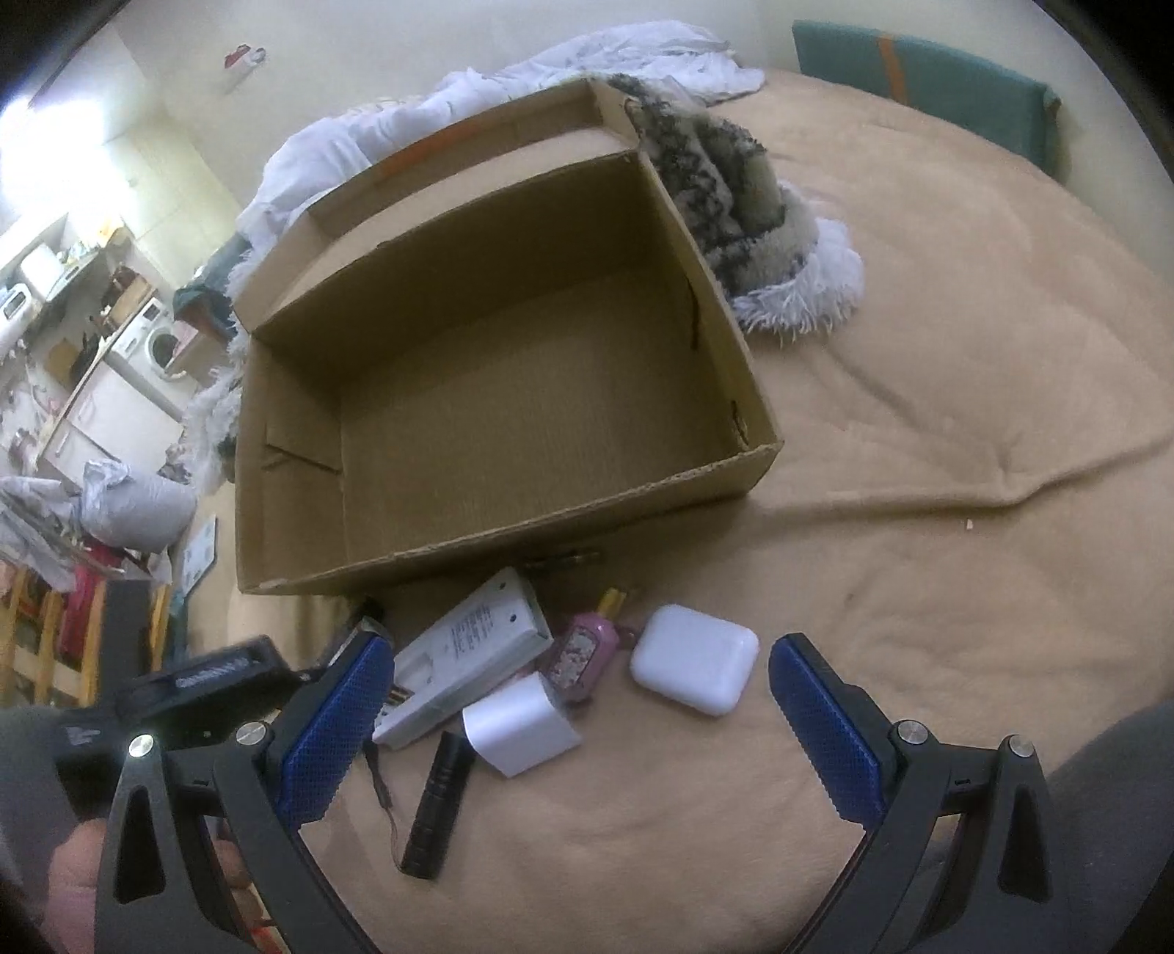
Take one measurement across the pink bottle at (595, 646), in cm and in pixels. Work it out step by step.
Actual span ≈ 2.5 cm
Opposite edges: (568, 630), (613, 657)
Apparent span = sqrt((613 - 568)^2 + (657 - 630)^2) = 52 px
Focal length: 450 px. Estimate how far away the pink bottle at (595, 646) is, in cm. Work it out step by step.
Depth = focal length * actual span / apparent span = 450 * 2.5 / 52 = 21.6 cm
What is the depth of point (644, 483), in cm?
25.9
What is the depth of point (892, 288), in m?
0.27
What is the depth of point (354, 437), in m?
0.32
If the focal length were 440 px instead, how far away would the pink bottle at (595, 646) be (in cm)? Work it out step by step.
Depth = focal length * actual span / apparent span = 440 * 2.5 / 52 = 21.2 cm
